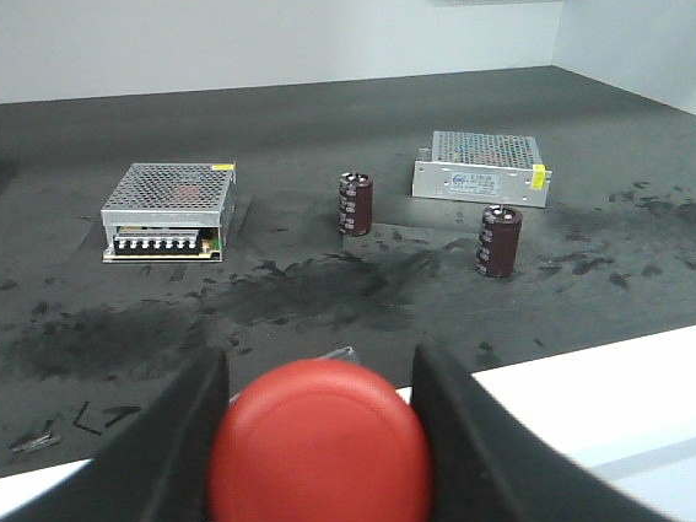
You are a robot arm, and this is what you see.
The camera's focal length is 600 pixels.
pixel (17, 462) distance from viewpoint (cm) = 32.0
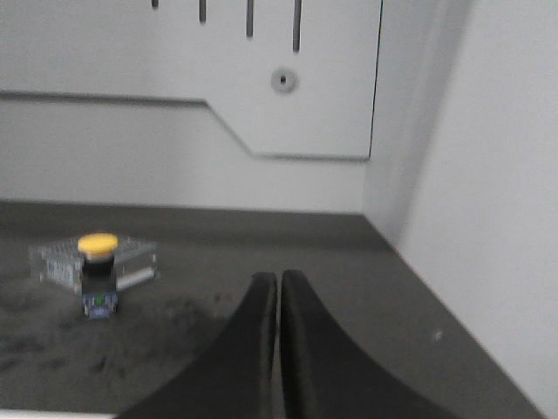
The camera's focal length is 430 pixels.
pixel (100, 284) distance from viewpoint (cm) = 44.9
